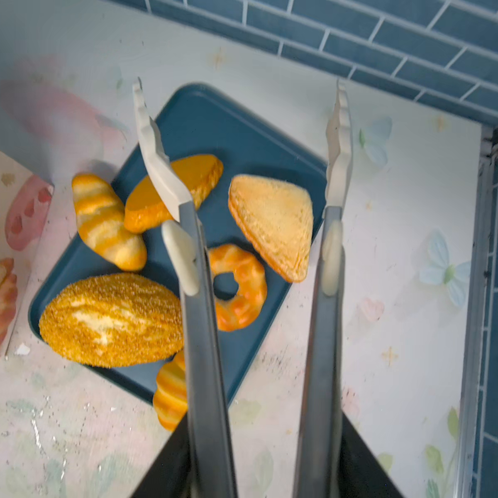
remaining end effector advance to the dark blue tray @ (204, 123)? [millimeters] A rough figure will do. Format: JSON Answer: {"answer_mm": 395}
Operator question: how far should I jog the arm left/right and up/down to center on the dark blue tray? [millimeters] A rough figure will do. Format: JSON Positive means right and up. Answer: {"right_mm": -76, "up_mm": 71}
